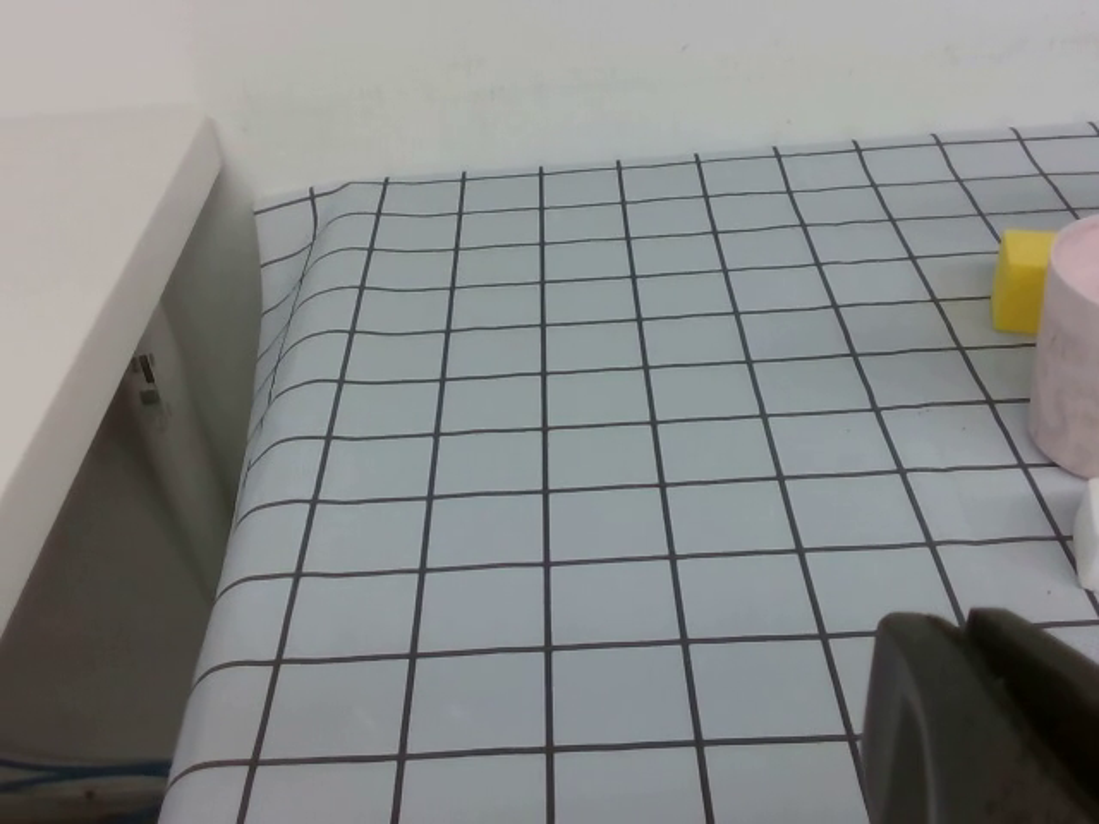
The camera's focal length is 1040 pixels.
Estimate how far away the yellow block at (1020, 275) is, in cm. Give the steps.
True size ≈ 5.1 cm
Edges: (1011, 331), (1029, 231)
Apparent size = √((1029 - 1011)² + (331 - 231)²) = 102 px
Depth = focal length × true size / apparent size = 1040 × 5.1 / 102 = 52.0 cm
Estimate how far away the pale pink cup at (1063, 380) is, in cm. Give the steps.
True size ≈ 10.0 cm
Edges: (1063, 230), (1063, 467)
Apparent size = 467 - 230 = 237 px
Depth = focal length × true size / apparent size = 1040 × 10.0 / 237 = 43.9 cm
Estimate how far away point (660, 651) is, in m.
0.392
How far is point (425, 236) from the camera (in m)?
0.659
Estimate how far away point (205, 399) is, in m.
0.841
